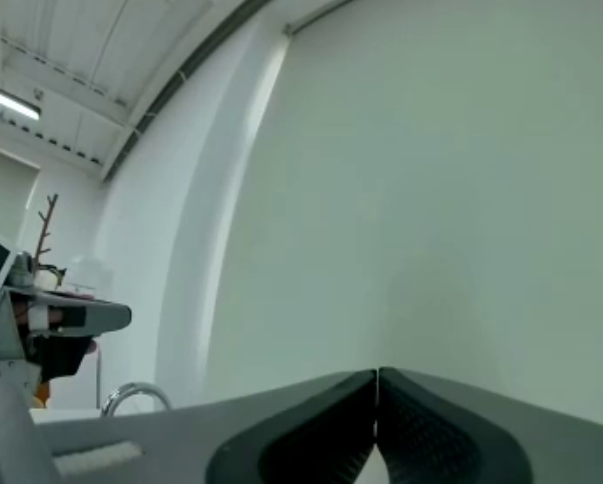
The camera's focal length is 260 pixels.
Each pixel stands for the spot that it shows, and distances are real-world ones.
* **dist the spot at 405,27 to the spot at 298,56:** 55.3 cm
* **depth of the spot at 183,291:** 83.8 cm
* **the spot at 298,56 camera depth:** 109.9 cm
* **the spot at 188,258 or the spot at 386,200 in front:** the spot at 386,200
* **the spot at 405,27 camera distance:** 69.0 cm
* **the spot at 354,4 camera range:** 98.4 cm
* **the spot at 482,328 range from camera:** 32.9 cm
